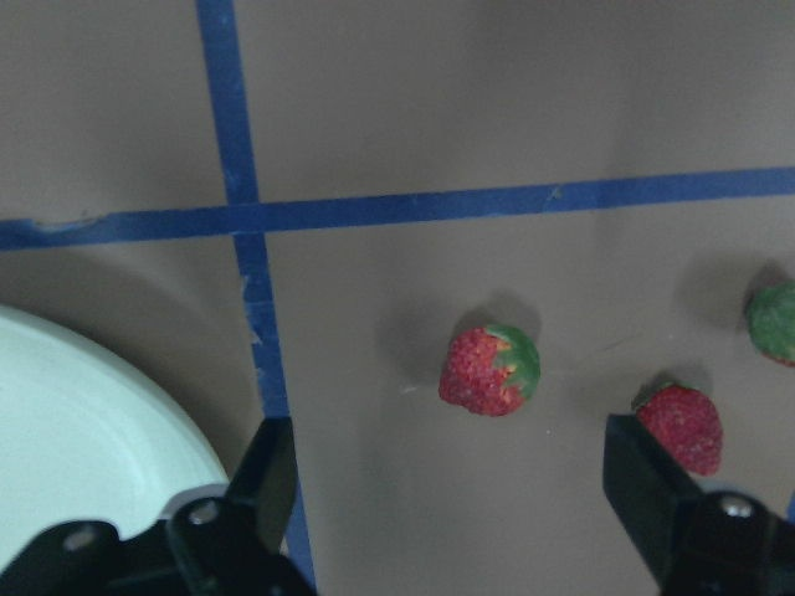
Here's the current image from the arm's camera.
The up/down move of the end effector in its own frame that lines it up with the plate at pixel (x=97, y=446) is 24 mm down.
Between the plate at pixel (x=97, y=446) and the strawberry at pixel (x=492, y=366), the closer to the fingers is the strawberry.
